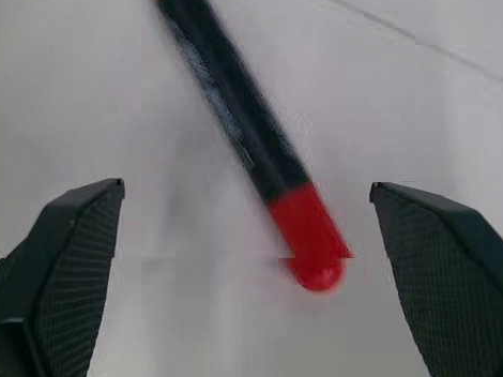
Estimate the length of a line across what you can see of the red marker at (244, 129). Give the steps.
Real span ≈ 1.9 cm
Edges: (228, 138), (273, 114)
Span in the image = √((273 - 228)² + (138 - 114)²) = 51 px
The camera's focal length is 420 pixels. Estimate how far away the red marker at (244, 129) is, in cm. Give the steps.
Distance = focal length × real span / span in the image = 420 × 1.9 / 51 = 15.6 cm
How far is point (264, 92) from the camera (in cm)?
16.7
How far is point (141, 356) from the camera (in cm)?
12.3
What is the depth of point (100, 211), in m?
0.085
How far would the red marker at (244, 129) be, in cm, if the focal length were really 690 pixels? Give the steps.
Distance = focal length × real span / span in the image = 690 × 1.9 / 51 = 25.7 cm
